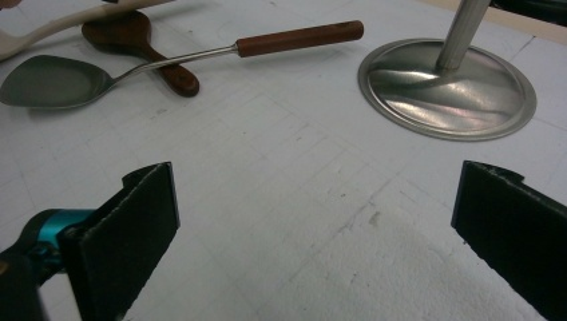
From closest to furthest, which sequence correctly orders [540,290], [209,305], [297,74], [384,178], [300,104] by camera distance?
[540,290], [209,305], [384,178], [300,104], [297,74]

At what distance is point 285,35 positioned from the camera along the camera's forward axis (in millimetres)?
278

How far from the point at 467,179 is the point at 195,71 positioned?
27.2 cm

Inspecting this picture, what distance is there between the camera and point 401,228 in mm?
177

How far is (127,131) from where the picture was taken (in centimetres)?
24.4

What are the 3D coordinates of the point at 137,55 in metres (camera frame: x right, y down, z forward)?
(-0.164, -0.116, 0.322)

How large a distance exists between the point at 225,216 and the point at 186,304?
55 mm

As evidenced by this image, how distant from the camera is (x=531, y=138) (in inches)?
8.55

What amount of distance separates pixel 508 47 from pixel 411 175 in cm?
21.1

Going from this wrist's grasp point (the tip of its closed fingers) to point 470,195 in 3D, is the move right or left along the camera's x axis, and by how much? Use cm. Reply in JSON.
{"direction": "right", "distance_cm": 4.6}

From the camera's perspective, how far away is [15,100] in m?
0.247

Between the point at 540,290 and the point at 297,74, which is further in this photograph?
the point at 297,74

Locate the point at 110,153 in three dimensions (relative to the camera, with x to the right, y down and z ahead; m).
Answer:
(-0.138, -0.005, 0.230)

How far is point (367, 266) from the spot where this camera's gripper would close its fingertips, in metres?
0.084

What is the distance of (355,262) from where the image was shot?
0.543 feet

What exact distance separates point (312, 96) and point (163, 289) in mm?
187

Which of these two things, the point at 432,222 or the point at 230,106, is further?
the point at 230,106

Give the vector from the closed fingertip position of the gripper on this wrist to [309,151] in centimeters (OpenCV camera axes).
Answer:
(1.0, -1.3, 10.7)

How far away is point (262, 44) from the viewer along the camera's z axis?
0.274 metres

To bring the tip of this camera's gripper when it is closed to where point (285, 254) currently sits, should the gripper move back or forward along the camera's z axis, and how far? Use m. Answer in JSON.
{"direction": "forward", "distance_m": 0.058}

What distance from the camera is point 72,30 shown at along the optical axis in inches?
14.63

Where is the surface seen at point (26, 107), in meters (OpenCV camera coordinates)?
(-0.244, -0.049, 0.273)

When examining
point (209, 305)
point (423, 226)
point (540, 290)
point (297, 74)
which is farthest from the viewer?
point (297, 74)

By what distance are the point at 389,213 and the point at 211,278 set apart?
11.5 centimetres

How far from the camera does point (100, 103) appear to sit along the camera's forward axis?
0.889 feet

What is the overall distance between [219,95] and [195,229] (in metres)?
0.133

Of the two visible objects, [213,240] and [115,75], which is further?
[115,75]
